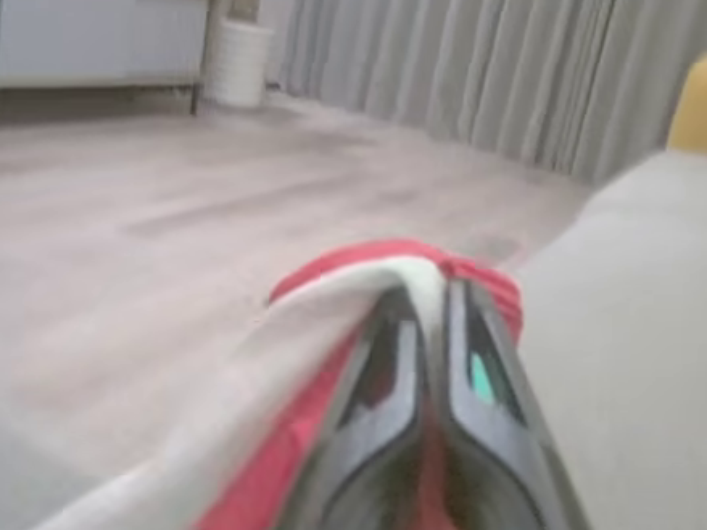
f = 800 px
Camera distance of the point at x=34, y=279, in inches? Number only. 60.4
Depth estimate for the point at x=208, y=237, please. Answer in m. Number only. 1.901
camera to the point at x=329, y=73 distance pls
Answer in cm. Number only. 403.0
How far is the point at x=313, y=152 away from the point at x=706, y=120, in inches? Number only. 54.0
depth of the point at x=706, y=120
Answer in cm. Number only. 247.0
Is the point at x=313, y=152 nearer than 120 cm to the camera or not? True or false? false
